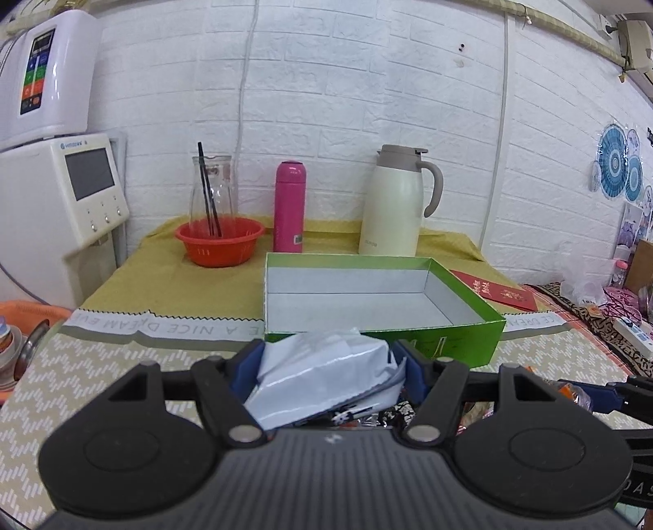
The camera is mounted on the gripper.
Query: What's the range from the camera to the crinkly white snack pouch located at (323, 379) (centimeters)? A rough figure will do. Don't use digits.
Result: Twelve centimetres.
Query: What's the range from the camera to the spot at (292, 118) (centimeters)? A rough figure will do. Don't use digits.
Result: Sixty centimetres.
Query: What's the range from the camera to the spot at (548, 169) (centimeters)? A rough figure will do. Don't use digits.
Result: Seventy-four centimetres.
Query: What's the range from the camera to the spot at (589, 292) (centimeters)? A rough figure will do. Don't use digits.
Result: Seventy-two centimetres.
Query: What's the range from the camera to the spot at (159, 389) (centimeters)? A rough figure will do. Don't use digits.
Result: Seven centimetres.
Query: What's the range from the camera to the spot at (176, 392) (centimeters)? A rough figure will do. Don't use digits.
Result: Eight centimetres.
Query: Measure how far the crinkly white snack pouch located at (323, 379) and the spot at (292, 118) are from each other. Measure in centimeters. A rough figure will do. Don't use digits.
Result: Sixty-two centimetres.
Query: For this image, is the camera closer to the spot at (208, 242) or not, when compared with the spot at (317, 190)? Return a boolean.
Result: True
